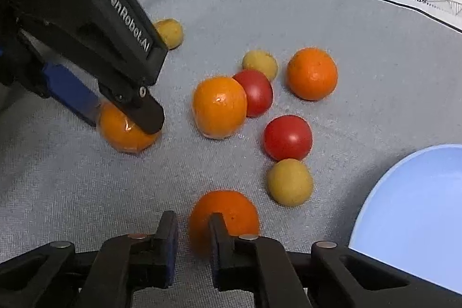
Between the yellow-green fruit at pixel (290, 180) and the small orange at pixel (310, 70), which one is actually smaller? yellow-green fruit
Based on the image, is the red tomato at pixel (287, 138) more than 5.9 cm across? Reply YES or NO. NO.
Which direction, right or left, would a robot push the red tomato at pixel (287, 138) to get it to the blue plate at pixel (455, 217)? right
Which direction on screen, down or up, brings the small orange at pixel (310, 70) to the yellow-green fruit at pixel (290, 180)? down
